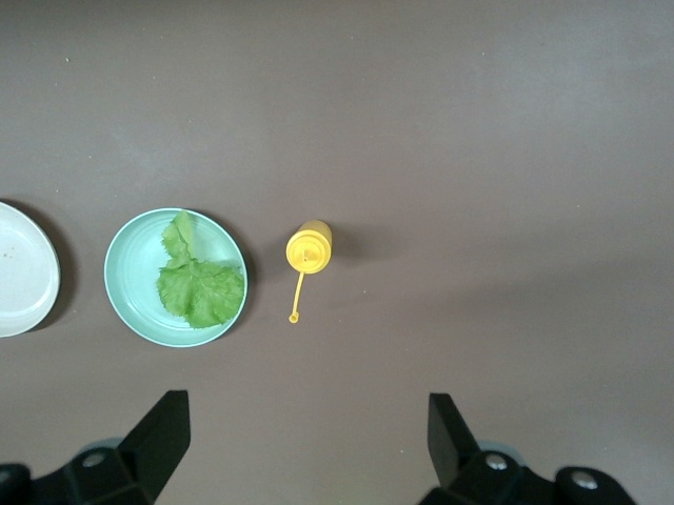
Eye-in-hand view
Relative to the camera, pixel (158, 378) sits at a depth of 61.7 cm.
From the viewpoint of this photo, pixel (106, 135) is 55.4 cm away.
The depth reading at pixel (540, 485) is 10.1 cm.
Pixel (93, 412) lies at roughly 62.8 cm from the camera.
